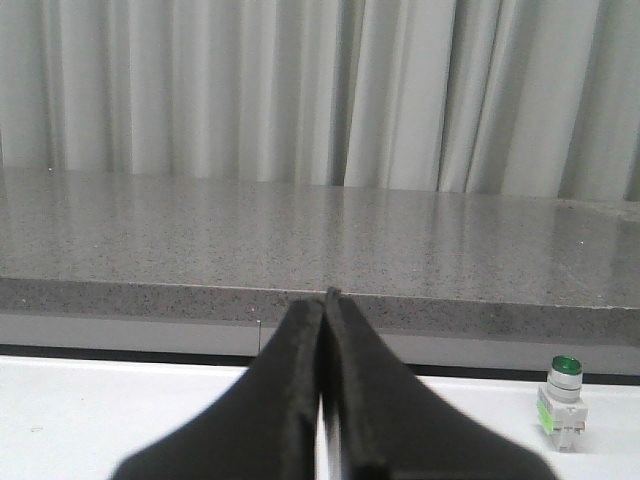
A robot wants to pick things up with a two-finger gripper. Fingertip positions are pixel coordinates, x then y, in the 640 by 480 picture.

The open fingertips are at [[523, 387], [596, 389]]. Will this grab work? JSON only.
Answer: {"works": true}

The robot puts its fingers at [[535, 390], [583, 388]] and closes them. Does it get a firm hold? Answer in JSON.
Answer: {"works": true}

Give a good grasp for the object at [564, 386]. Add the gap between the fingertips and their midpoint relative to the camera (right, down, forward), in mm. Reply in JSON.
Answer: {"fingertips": [[535, 388], [587, 391]], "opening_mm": 46, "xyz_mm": [217, 155, 446]}

